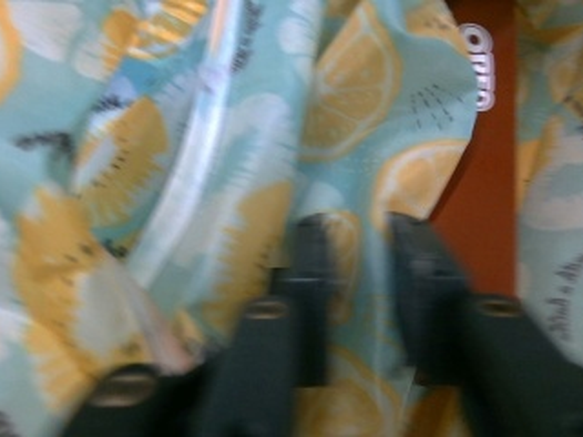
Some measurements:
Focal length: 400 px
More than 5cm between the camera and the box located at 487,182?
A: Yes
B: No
A: Yes

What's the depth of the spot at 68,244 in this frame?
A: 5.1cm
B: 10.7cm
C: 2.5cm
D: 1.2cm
B: 10.7cm

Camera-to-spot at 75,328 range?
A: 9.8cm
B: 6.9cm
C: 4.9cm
A: 9.8cm

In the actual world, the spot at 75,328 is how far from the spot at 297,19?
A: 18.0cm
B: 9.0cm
B: 9.0cm

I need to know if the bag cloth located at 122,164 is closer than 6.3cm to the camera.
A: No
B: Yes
A: No

